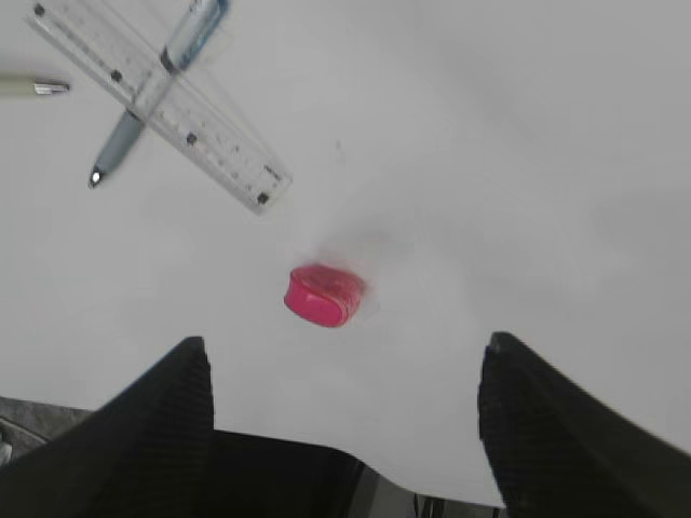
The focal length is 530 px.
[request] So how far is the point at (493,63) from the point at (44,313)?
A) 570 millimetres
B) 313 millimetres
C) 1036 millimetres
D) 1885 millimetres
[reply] B) 313 millimetres
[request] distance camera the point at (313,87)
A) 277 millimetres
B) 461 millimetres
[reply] A) 277 millimetres
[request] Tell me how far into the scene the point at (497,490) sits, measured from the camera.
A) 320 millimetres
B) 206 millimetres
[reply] A) 320 millimetres
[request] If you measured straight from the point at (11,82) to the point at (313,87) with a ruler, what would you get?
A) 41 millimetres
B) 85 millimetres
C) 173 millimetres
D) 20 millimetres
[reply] C) 173 millimetres
